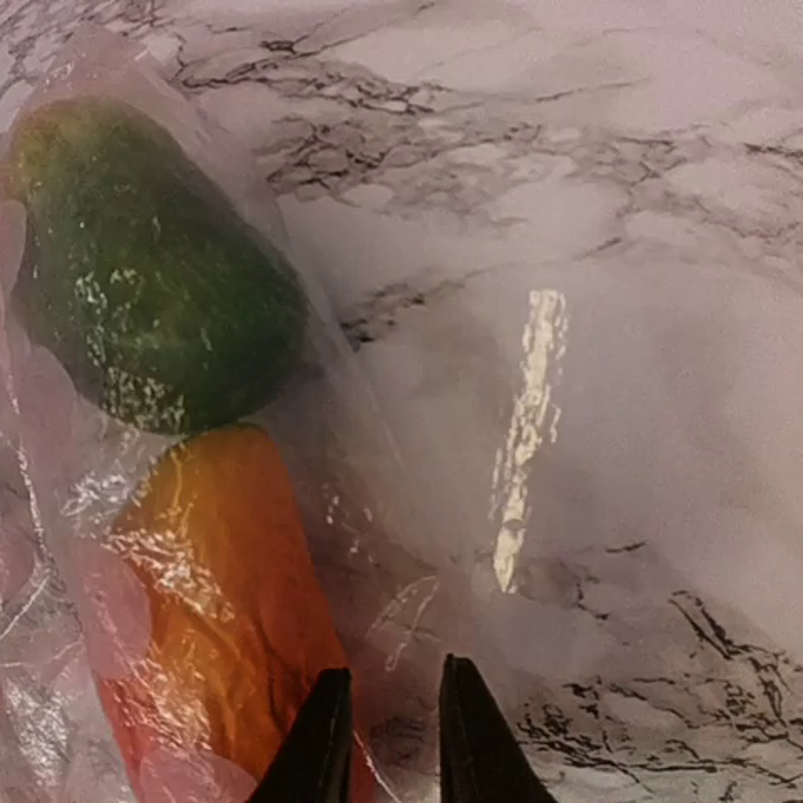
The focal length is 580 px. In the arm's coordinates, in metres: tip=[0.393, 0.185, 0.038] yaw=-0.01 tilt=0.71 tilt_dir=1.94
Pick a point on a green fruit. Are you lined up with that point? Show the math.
Green fruit: pixel (169, 310)
Spot straight below the gripper: (431, 647)
Offset right in the image ≈ -0.038 m
Offset up in the image ≈ 0.068 m
Image right, in the arm's axes = (cos(yaw), sin(yaw)) = (cos(-0.01), sin(-0.01)) = (1.000, -0.010)
Image up, in the arm's axes = (-sin(yaw), cos(yaw)) = (0.010, 1.000)
Move = offset right × image right + offset up × image up = -0.038 × (1.000, -0.010) + 0.068 × (0.010, 1.000) = (-0.037, 0.068) m
New position = tip + move = (0.393, 0.185) + (-0.037, 0.068) = (0.356, 0.253) m
Length of the move = √((-0.037)² + 0.068²) = 0.077 m
Lined up (within 0.02 m)? 0.077 ≥ 0.02, so no
